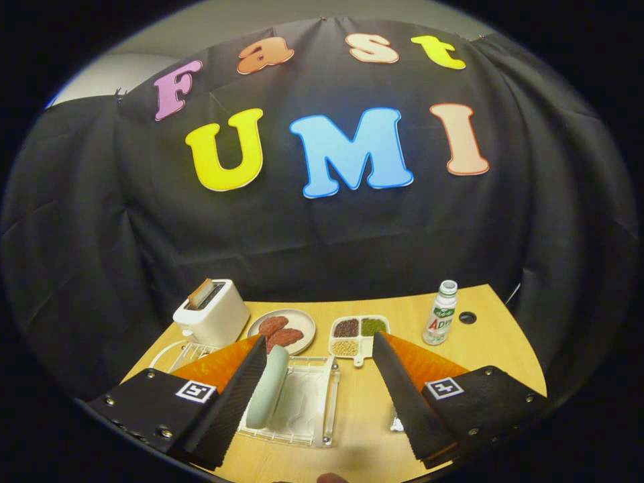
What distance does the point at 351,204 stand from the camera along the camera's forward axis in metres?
0.664

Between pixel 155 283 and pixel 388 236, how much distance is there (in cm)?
106.0

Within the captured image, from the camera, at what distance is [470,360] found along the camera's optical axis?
13.75 inches

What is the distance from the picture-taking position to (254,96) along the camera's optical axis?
540 millimetres

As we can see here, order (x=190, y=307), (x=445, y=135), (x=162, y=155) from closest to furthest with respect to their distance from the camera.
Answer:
1. (x=190, y=307)
2. (x=445, y=135)
3. (x=162, y=155)

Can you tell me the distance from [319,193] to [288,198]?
0.099 meters

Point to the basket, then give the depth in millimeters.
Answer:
(187, 354), 443 millimeters

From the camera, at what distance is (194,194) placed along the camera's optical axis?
0.677 m

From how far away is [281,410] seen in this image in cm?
30.5

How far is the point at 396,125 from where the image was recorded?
21.77 inches

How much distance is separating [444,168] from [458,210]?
0.552 feet

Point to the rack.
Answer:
[316, 409]

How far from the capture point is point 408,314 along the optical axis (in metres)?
0.571

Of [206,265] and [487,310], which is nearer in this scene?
[487,310]

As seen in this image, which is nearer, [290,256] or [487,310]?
[487,310]

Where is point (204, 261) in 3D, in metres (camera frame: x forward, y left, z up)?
(0.777, 0.461, -0.085)

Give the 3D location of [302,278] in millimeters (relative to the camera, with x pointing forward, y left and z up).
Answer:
(772, 71, -149)

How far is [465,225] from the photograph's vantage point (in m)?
0.641

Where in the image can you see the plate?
(267,387)

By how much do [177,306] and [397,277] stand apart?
40.31 inches
